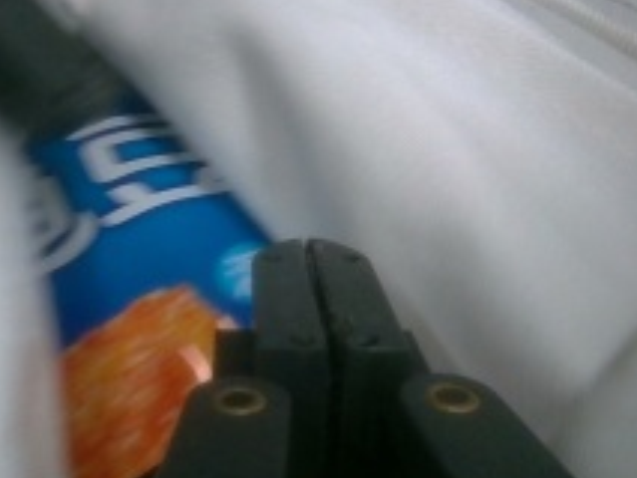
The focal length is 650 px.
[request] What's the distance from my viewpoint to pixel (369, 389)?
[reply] The camera is 7.9 centimetres from pixel (369, 389).
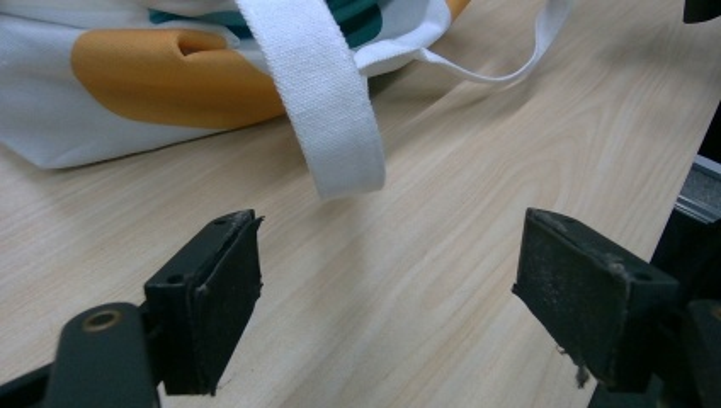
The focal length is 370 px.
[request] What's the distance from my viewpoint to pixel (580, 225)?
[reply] The camera is 8.7 centimetres from pixel (580, 225).
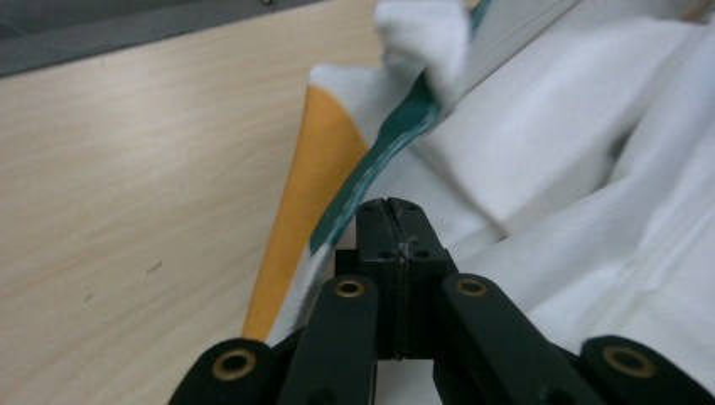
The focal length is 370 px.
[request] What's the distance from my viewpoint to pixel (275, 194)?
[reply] The camera is 24.3 centimetres from pixel (275, 194).
